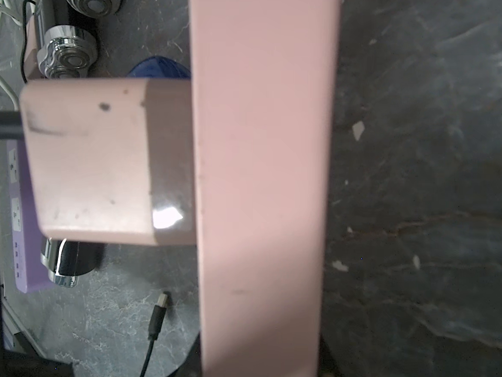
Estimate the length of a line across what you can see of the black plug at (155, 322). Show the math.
Physical span ≈ 3.1 cm
Edge pixels: (151, 339), (164, 292)
Span in the image = √((164 − 151)² + (339 − 292)²) = 49 px
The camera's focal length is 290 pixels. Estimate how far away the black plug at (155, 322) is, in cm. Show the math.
Depth = focal length × physical span ÷ span in the image = 290 × 3.1 ÷ 49 = 18.3 cm
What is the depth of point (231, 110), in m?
0.056
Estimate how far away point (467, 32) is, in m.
0.083
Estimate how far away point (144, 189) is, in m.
0.076
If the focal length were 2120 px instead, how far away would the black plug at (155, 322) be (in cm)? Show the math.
Depth = focal length × physical span ÷ span in the image = 2120 × 3.1 ÷ 49 = 134.1 cm
